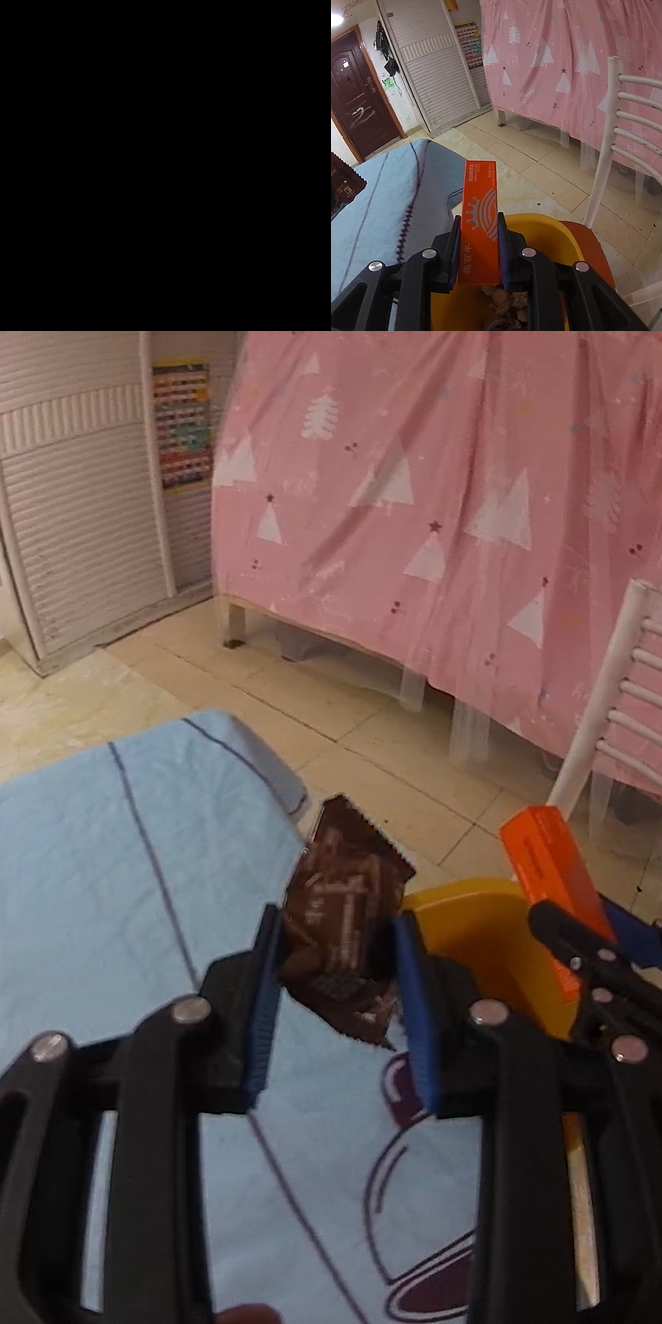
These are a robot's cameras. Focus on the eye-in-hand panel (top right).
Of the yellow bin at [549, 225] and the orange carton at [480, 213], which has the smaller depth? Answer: The orange carton
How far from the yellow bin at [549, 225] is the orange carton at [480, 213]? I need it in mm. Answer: 176mm
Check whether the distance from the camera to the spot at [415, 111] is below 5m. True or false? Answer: True
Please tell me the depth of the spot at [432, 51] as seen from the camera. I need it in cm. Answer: 166.6cm
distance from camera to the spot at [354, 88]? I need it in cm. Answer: 173.1cm
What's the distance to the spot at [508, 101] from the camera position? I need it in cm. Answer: 159.5cm
